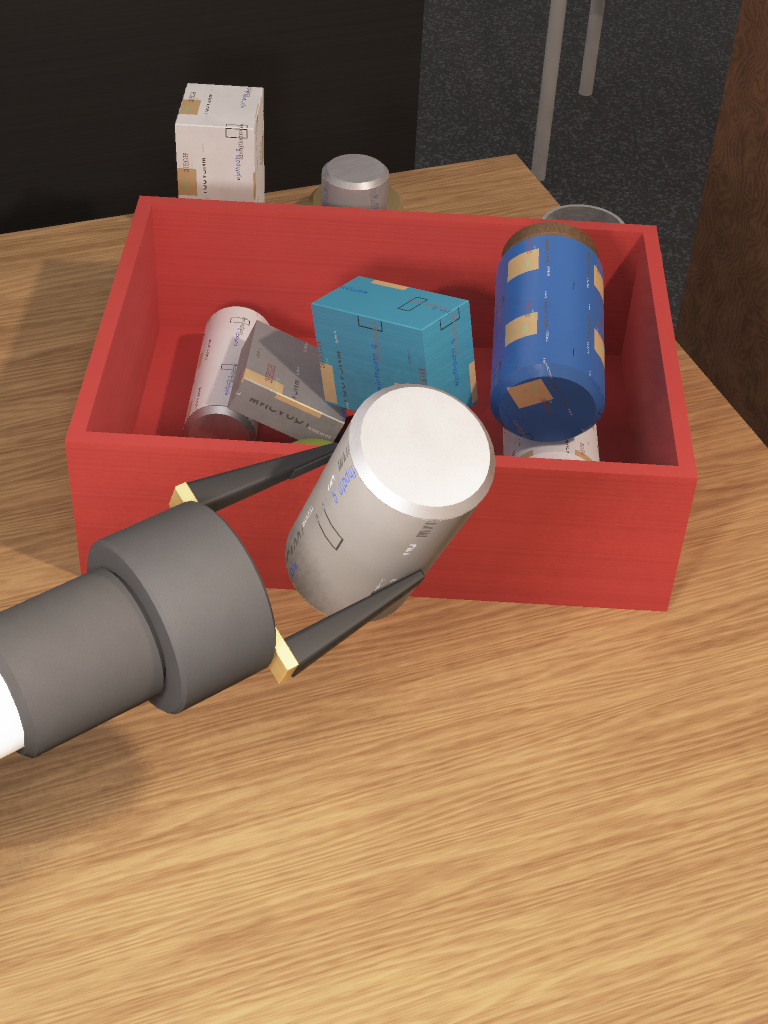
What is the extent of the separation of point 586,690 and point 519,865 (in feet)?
0.480

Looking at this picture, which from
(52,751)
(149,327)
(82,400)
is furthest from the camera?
(149,327)

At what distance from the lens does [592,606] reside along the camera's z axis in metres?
1.067

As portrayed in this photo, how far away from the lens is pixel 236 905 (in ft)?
2.889

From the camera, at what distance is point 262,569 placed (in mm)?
1057

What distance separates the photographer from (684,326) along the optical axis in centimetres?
176.0

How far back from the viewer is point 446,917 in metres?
0.880

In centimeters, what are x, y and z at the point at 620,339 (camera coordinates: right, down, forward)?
(19.2, -14.0, 127.0)

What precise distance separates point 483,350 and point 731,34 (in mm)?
2544

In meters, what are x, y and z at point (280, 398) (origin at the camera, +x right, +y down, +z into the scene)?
(-0.072, -0.079, 1.095)

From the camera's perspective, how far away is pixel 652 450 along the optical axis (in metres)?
1.100

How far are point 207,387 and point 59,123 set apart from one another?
0.620m

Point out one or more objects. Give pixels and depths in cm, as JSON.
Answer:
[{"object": "box", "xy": [221, 143], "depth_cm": 129.7}, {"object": "jar", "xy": [548, 334], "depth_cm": 104.5}]

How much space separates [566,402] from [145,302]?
35.3 centimetres

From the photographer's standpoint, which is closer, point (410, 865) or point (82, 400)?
point (410, 865)

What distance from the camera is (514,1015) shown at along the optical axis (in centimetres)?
83.7

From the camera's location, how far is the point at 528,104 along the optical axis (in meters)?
3.244

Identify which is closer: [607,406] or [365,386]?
[365,386]
